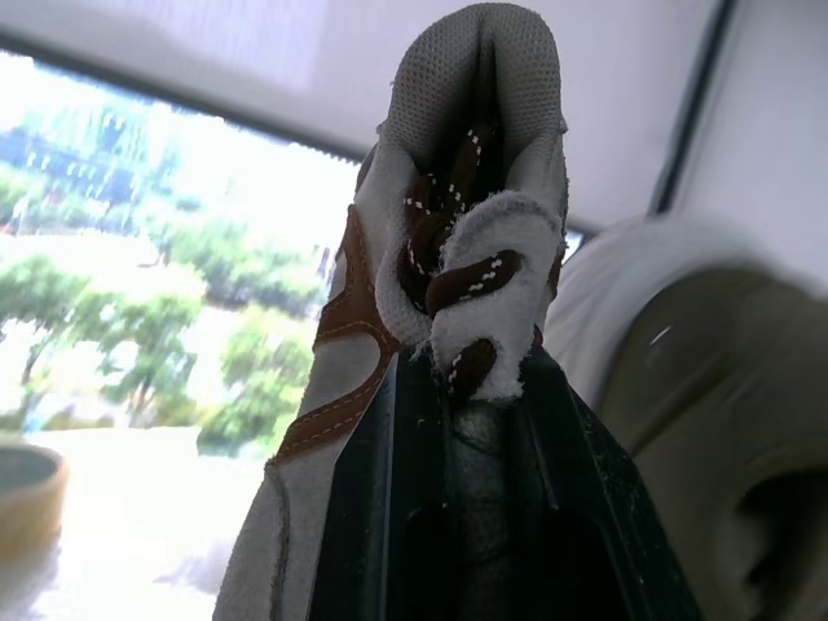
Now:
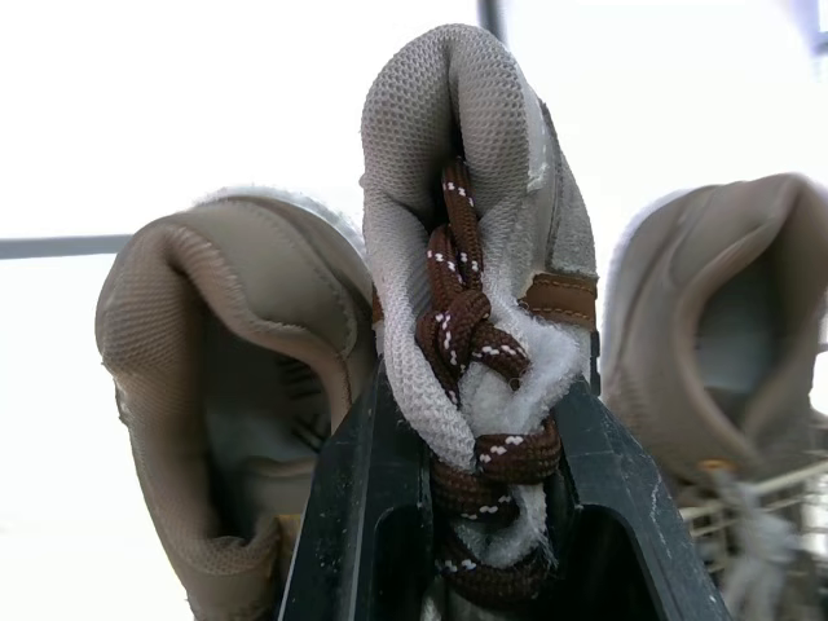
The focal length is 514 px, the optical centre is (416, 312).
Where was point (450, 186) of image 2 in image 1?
moved
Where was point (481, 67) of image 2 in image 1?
moved
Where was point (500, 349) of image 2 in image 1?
moved
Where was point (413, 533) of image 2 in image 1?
on the gripper
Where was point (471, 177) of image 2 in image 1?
moved
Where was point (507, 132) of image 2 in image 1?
moved
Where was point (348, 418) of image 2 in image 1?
on the gripper
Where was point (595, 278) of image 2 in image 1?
moved
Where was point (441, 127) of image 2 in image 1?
moved
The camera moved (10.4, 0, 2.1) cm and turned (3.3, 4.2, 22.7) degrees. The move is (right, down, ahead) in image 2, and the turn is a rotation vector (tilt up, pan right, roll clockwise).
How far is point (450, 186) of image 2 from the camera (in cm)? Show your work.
Match in image 1: it moved, so can't triangulate
Estimated depth ~ 7.5 cm
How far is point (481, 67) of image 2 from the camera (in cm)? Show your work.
Match in image 1: it moved, so can't triangulate
Estimated depth ~ 7.0 cm
